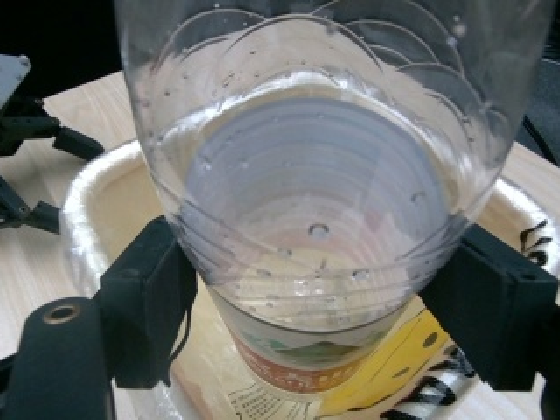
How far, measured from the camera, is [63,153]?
1.222 ft

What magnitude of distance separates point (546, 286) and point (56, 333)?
85 mm

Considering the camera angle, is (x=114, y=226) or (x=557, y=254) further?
(x=114, y=226)

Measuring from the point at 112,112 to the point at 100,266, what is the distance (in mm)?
322

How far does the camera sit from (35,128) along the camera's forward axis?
0.317 meters

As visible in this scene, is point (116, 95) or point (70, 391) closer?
point (70, 391)

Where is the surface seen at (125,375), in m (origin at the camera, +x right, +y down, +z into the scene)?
(-0.030, 0.032, 0.072)

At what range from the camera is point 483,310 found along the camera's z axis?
7.7 centimetres

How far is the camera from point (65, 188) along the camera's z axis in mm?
346

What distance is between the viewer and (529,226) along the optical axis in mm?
149

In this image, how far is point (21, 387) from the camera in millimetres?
50

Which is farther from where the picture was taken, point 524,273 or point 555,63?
point 555,63

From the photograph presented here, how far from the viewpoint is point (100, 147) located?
1.189ft

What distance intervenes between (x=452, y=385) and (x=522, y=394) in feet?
0.626

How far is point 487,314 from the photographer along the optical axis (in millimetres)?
76

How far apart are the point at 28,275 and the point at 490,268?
323 millimetres

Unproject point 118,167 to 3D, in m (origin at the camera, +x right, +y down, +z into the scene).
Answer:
(-0.074, -0.019, 0.171)
